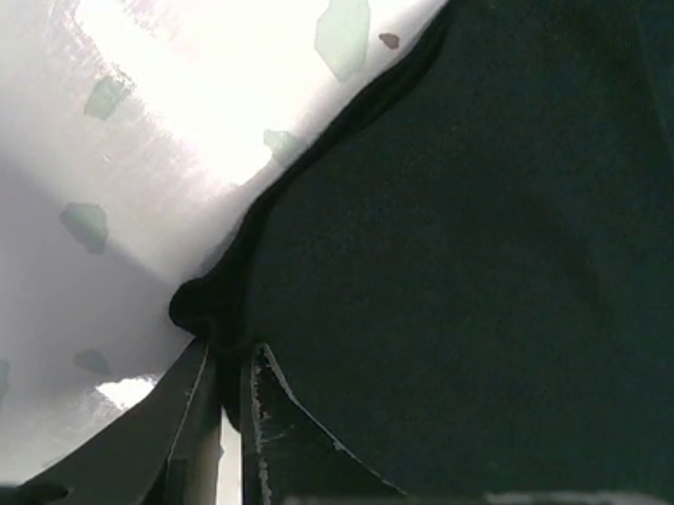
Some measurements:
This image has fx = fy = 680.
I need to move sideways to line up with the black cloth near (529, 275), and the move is 3.1 in to the right.
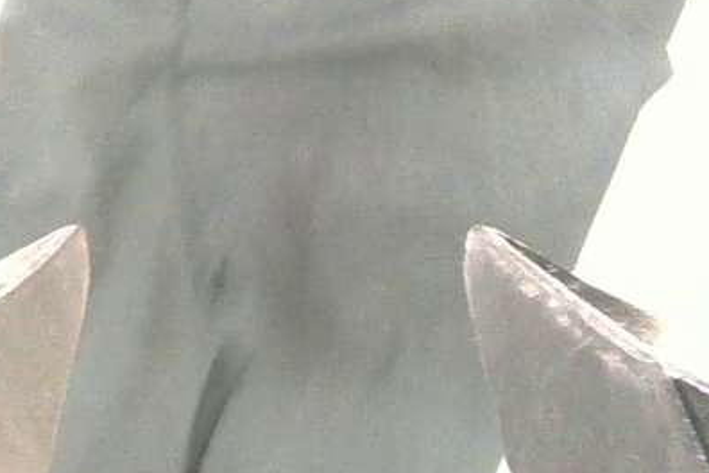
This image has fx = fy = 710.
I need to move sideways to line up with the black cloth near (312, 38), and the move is 0.5 in to the right.
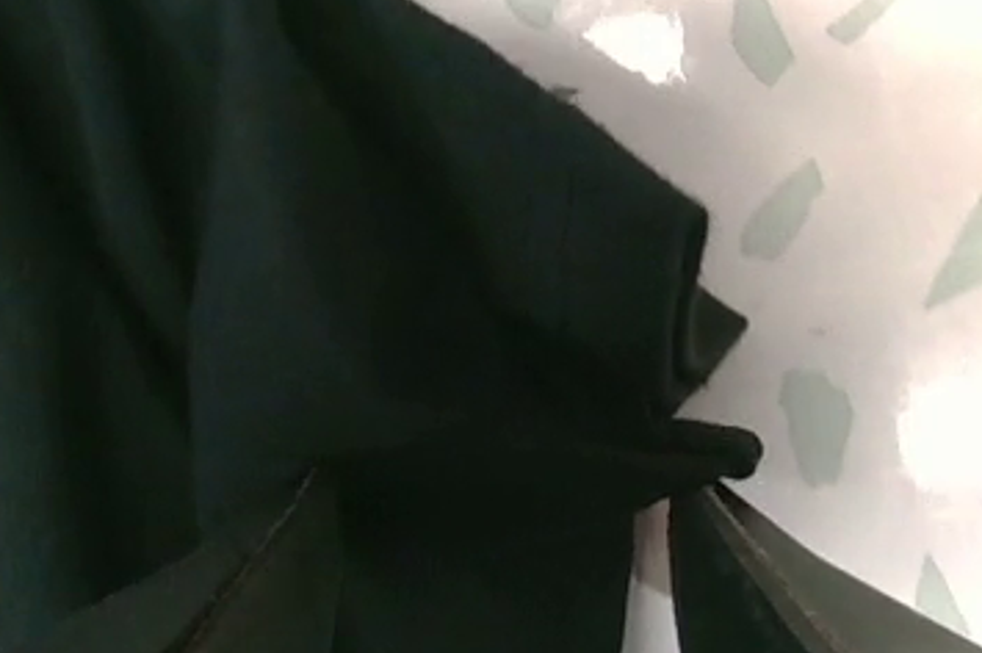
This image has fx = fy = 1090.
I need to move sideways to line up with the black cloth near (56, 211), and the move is 2.6 in to the left.
